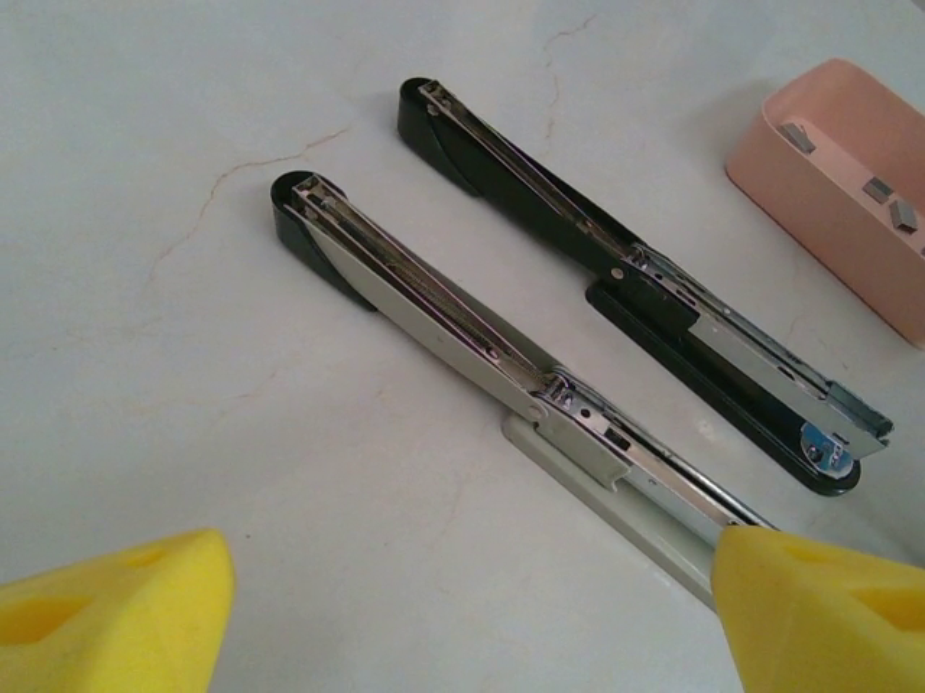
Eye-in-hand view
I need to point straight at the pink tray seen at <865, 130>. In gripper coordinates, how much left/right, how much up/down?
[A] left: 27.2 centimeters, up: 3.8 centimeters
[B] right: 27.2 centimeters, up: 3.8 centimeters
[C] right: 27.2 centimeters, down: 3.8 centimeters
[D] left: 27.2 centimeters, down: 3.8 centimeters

B

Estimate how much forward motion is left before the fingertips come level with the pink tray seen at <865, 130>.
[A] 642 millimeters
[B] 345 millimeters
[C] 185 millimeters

B

